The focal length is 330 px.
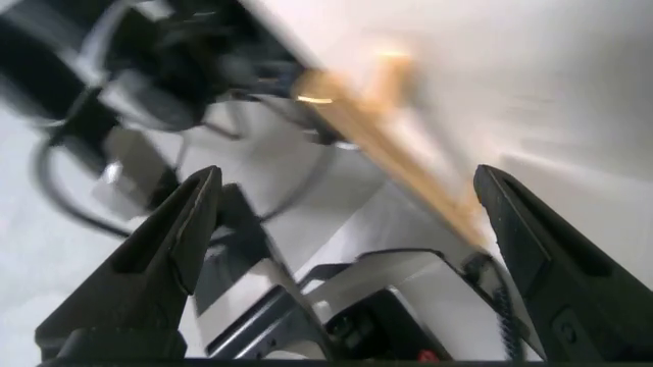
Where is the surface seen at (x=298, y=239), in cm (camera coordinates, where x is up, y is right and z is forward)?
(-16.4, -8.2, 97.5)

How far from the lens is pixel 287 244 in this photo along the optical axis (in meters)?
0.97

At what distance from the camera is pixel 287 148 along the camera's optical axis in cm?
77.4

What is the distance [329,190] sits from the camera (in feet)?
2.96

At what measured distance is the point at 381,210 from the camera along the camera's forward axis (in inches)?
36.76

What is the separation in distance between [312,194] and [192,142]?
333mm

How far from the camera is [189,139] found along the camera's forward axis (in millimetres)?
696

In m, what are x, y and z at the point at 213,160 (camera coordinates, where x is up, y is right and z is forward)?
(0.049, -0.245, 0.725)

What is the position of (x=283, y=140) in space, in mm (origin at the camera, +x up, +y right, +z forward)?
(97, -98, 758)

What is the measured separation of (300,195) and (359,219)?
206 mm

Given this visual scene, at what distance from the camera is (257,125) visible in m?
0.71

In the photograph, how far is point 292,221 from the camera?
0.92 metres

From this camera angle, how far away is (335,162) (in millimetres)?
852

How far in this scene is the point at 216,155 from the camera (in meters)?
0.72

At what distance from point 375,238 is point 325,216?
15.4 centimetres
